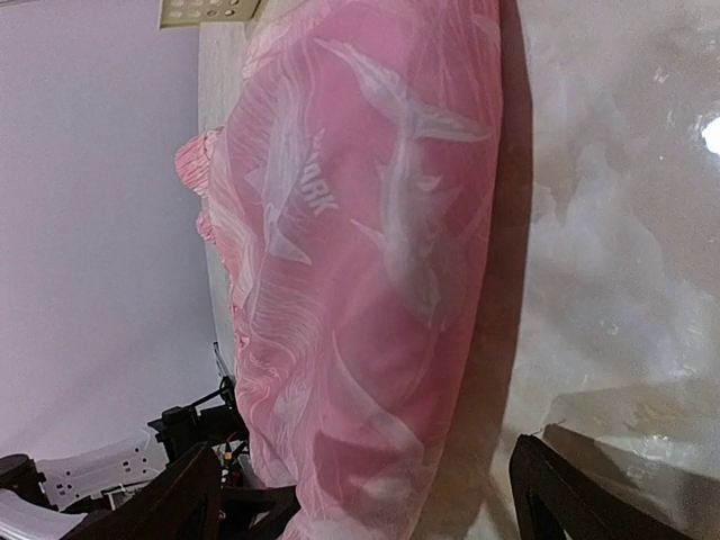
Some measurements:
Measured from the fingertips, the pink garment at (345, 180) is 76 millimeters away.
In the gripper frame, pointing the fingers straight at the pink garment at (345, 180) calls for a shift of 5 millimeters left and 66 millimeters up.
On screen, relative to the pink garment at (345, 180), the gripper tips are lower.
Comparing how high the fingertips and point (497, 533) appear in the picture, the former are higher.
